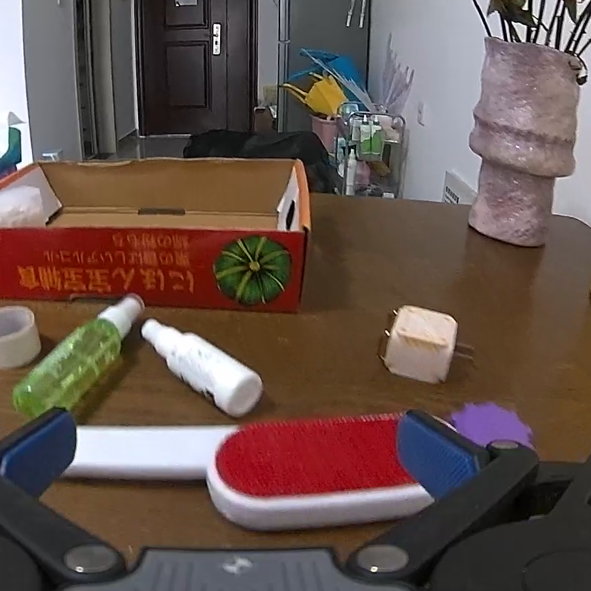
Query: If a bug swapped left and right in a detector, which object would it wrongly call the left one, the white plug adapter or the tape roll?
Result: The white plug adapter.
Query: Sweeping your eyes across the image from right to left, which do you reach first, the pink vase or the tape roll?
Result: The pink vase.
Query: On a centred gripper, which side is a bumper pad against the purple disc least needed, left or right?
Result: Left.
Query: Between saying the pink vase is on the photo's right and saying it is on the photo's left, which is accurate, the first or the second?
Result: The first.
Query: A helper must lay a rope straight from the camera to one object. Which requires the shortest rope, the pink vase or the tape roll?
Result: The tape roll.
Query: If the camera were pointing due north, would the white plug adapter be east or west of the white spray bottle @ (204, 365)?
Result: East.
